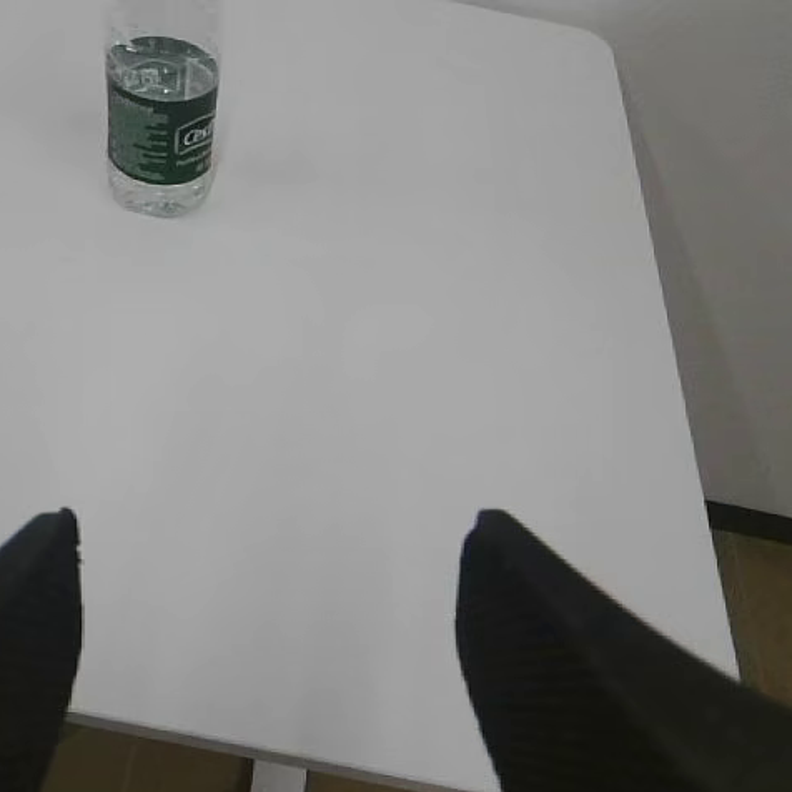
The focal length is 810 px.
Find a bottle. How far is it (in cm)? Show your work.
Position in the image: (162, 49)
Edge pixels: (108, 108), (215, 108)
Size in pixels = 215 - 108 = 107 px
Actual size ≈ 5.6 cm
Distance from the camera = focal length * actual size / size in pixels = 810 * 5.6 / 107 = 42.4 cm
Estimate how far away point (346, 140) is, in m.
0.545
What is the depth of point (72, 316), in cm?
42.1
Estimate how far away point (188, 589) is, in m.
0.345
